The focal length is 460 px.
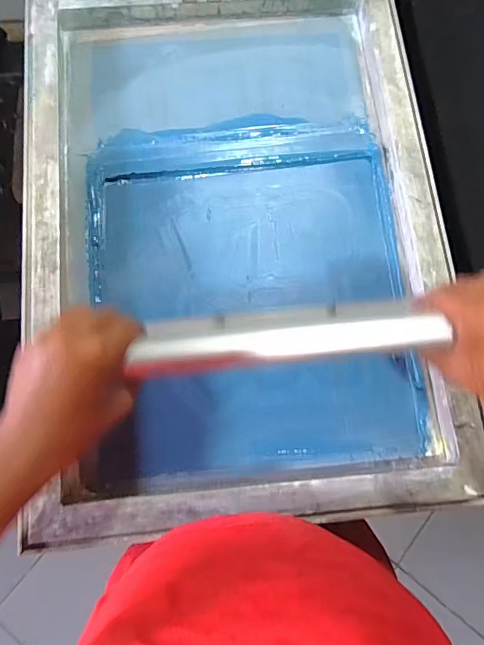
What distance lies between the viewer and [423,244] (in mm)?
527

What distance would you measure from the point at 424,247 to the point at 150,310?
1.048 feet

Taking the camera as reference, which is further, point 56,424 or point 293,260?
point 293,260

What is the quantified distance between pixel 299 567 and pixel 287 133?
485 millimetres

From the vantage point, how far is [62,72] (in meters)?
0.578

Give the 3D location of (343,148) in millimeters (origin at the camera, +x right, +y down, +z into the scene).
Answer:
(127, -221, 583)

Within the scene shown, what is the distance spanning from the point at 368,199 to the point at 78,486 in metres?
0.465

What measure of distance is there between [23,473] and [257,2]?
0.621 metres

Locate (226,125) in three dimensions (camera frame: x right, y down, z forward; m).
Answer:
(-0.022, -0.248, 0.569)

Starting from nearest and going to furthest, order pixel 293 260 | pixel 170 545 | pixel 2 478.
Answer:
1. pixel 2 478
2. pixel 170 545
3. pixel 293 260

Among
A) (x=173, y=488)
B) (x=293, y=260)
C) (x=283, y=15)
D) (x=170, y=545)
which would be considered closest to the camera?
(x=170, y=545)

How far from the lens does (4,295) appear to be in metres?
0.612

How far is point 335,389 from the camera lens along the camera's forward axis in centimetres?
50.5

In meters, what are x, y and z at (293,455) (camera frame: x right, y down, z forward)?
(0.053, 0.140, 0.487)

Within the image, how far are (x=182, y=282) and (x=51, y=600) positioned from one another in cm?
127.1

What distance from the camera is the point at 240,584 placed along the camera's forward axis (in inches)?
12.84

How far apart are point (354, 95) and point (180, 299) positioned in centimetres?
35.4

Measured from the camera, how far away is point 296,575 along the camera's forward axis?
322 mm

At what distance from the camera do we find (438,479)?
1.538 ft

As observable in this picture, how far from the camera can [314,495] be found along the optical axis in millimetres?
458

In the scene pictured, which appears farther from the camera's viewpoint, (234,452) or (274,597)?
(234,452)

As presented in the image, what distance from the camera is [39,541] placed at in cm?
43.8

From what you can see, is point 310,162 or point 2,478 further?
point 310,162
